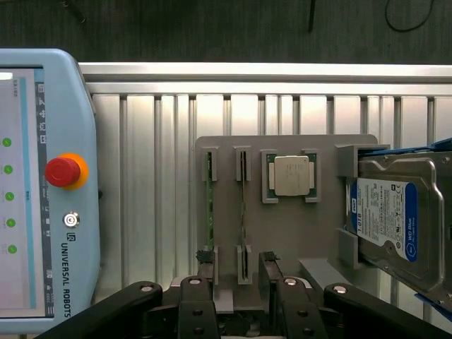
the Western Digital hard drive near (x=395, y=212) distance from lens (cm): 22.1
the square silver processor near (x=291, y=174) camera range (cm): 30.1
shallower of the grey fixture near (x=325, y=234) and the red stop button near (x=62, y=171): red stop button
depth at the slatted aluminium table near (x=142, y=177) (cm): 32.0
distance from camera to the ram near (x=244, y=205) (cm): 30.9
